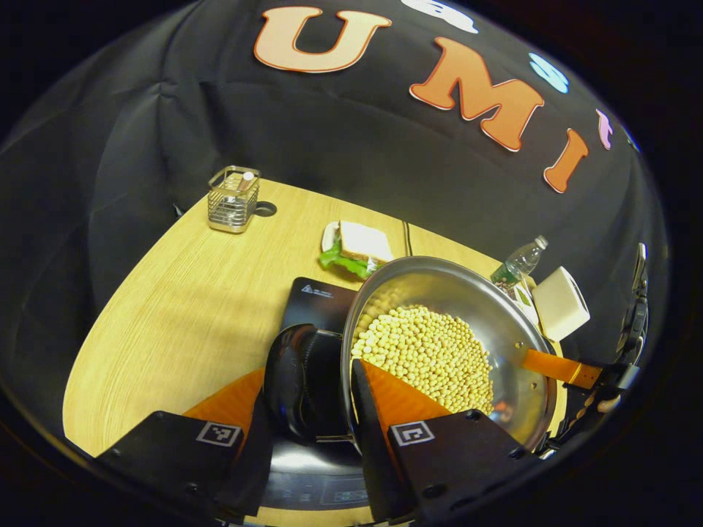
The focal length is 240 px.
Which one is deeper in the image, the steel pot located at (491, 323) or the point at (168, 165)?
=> Probably the point at (168, 165).
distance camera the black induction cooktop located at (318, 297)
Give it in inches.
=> 11.3 in from the camera.
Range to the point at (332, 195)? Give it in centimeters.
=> 67.8 cm, roughly.
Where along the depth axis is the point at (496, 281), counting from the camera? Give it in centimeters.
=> Maybe 47.4 cm.
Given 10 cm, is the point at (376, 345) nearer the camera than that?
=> no
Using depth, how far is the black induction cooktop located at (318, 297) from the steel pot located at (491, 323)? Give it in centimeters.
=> Close to 23.4 cm.
